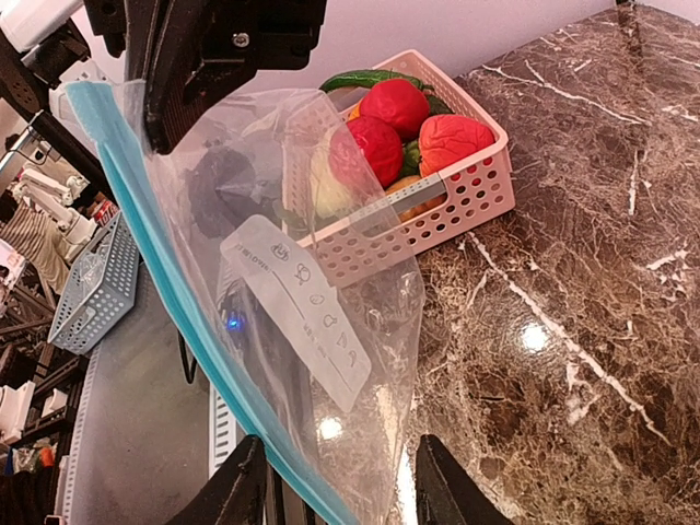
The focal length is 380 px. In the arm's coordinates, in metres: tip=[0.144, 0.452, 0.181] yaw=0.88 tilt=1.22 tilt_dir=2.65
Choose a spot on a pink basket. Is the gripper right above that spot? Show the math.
Pink basket: pixel (477, 185)
Spot straight below the gripper: (467, 493)
Gap right in the picture ≈ 0.065 m
Gap up in the picture ≈ 0.218 m
Picture right, in the arm's axes = (cos(yaw), sin(yaw)) = (cos(0.88), sin(0.88)) = (0.637, 0.771)
Picture up, in the arm's axes = (-sin(yaw), cos(yaw)) = (-0.771, 0.637)
Move = gap right · picture right + gap up · picture up = 0.065 · (0.637, 0.771) + 0.218 · (-0.771, 0.637) = (-0.127, 0.189) m
Target = tip + move = (0.144, 0.452) + (-0.127, 0.189) = (0.017, 0.641) m
Length of the move = √((-0.127)² + 0.189²) = 0.228 m
Lined up (within 0.02 m)? 0.228 ≥ 0.02, so no
